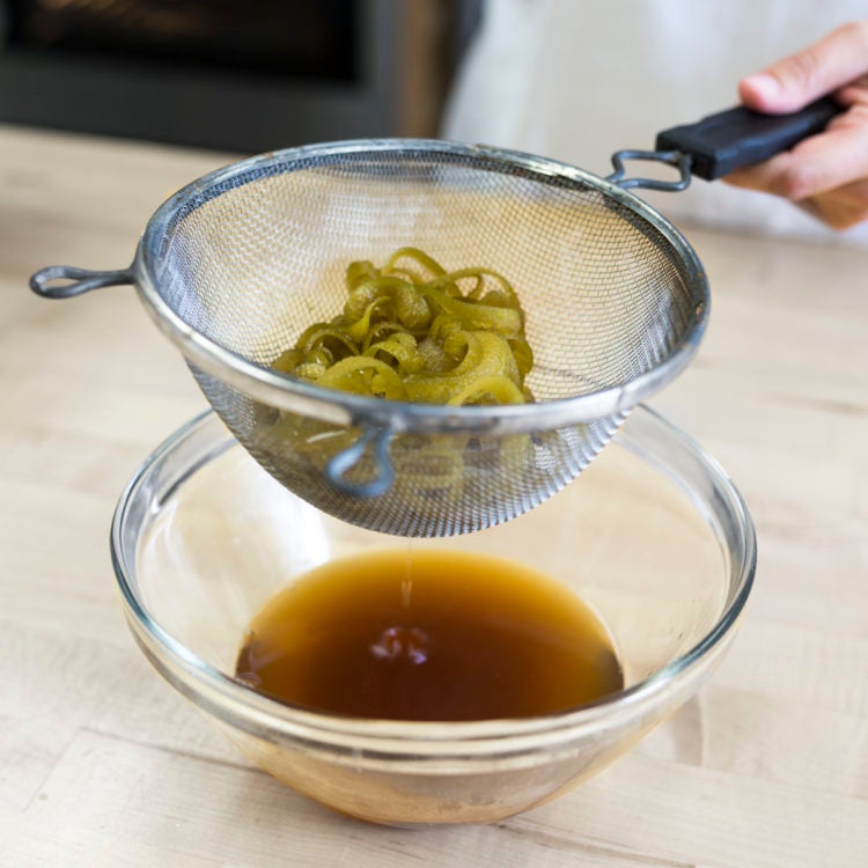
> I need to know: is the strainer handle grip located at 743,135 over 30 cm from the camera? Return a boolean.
true
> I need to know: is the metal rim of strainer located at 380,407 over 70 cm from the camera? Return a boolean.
false
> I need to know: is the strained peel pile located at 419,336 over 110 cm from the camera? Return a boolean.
false
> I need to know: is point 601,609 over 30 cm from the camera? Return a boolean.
true
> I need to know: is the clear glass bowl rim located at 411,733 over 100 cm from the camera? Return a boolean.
false
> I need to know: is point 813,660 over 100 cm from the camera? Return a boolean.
false
